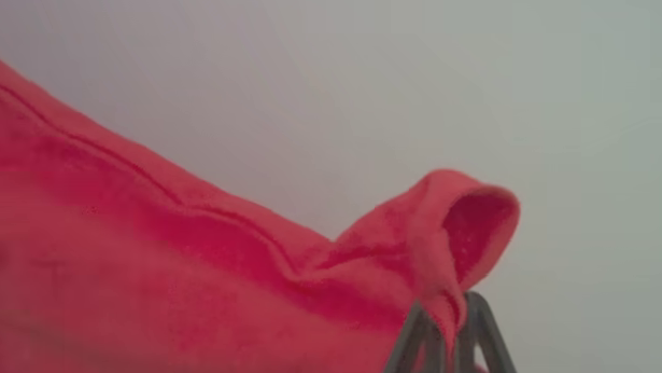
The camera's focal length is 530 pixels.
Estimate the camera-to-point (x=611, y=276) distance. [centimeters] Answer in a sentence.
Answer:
The distance from the camera to point (x=611, y=276) is 18.9 cm.
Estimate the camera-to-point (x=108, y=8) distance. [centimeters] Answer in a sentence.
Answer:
The distance from the camera to point (x=108, y=8) is 22.4 cm.
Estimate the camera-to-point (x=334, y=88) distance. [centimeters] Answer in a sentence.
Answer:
The distance from the camera to point (x=334, y=88) is 19.6 cm.
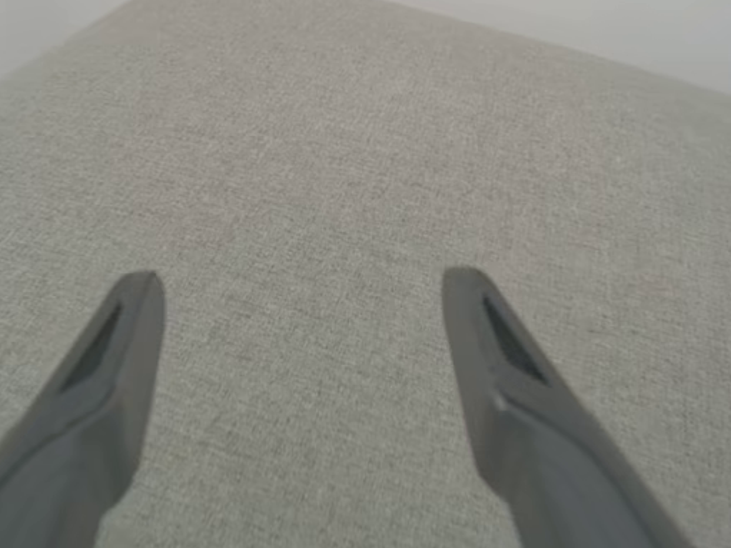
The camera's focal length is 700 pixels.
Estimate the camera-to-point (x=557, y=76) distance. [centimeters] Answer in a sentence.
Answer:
The distance from the camera to point (x=557, y=76) is 43.7 cm.
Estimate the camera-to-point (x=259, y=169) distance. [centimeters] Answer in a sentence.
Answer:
The distance from the camera to point (x=259, y=169) is 31.6 cm.
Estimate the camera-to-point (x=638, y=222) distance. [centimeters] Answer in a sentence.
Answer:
The distance from the camera to point (x=638, y=222) is 32.8 cm.
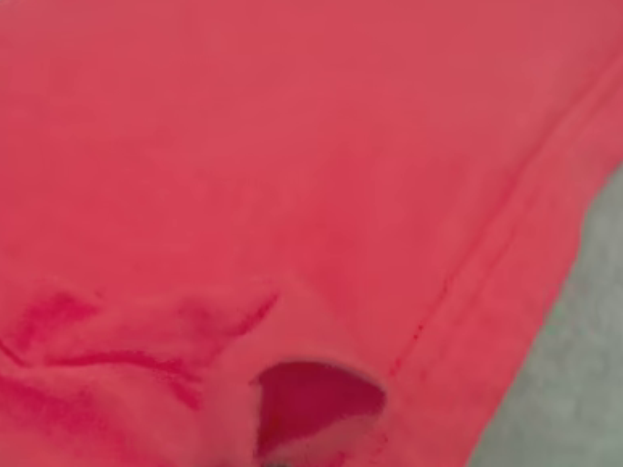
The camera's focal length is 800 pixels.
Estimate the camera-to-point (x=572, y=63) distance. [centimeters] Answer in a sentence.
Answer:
The distance from the camera to point (x=572, y=63) is 21.6 cm.
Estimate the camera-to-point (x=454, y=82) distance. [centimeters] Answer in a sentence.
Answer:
The distance from the camera to point (x=454, y=82) is 20.3 cm.
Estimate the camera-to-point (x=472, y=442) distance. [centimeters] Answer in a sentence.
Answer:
The distance from the camera to point (x=472, y=442) is 14.7 cm.
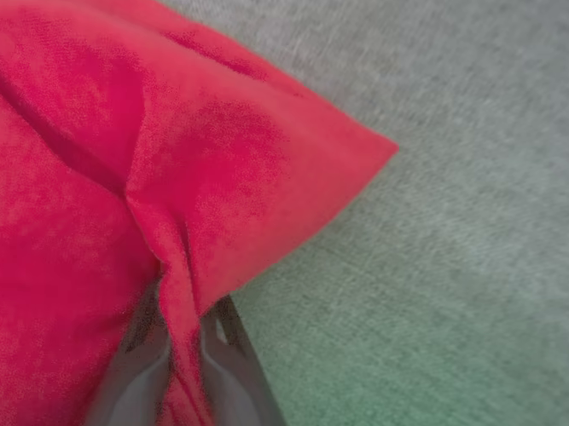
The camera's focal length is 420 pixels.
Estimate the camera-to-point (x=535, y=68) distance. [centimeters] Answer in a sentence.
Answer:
The distance from the camera to point (x=535, y=68) is 10.5 cm.
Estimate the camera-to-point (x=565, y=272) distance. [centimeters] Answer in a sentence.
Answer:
The distance from the camera to point (x=565, y=272) is 10.1 cm.
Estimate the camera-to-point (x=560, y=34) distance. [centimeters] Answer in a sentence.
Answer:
The distance from the camera to point (x=560, y=34) is 10.6 cm.
